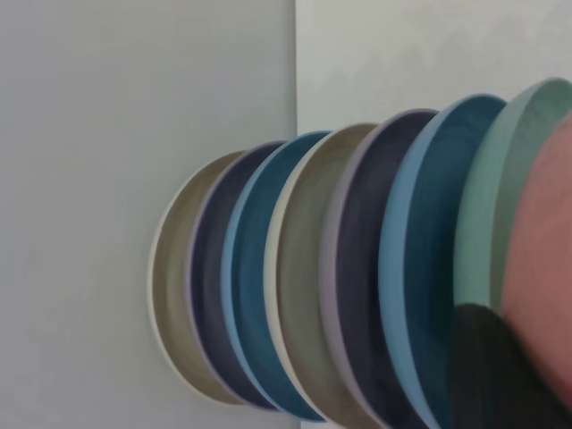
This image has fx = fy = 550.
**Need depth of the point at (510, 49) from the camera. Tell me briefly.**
That's 40.3 cm.

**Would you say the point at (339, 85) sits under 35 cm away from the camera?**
no

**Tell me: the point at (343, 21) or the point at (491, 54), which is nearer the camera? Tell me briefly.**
It's the point at (491, 54).

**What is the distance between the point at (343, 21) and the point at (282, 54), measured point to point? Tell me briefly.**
About 8.8 cm, straight-line.

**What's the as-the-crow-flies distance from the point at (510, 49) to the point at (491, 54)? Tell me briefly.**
It comes to 1.5 cm.

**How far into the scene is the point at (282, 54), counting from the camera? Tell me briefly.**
Estimated at 58.8 cm.

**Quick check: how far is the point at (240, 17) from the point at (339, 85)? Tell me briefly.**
About 13.0 cm, straight-line.

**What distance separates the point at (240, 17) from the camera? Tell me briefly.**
Roughly 56.5 cm.

